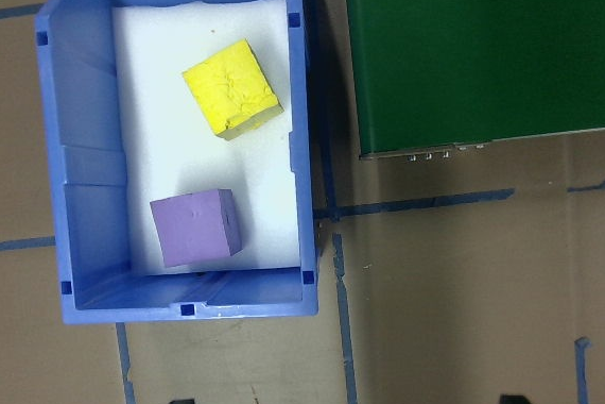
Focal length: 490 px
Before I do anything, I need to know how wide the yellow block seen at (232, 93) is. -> 2.3 inches
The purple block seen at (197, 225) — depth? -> 16.4 inches
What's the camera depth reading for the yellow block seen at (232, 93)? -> 15.9 inches
